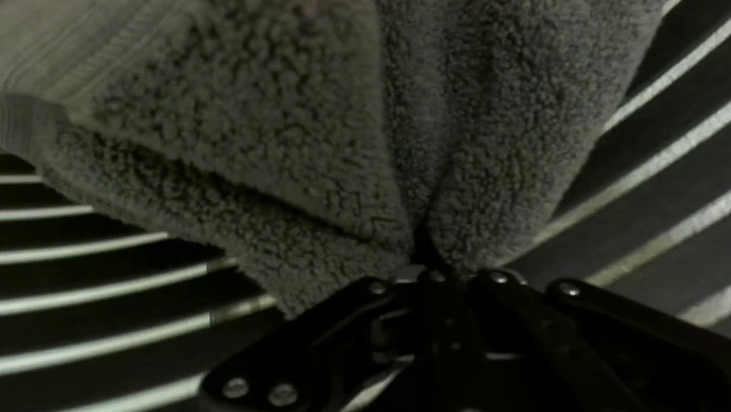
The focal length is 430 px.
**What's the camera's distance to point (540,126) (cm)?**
Its depth is about 12.4 cm.

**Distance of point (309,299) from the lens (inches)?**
I'd estimate 5.8 in.

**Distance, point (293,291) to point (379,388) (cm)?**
About 4.5 cm.

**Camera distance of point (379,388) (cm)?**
Approximately 11.8 cm.

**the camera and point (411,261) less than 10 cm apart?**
no

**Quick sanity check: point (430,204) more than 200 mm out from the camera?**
no

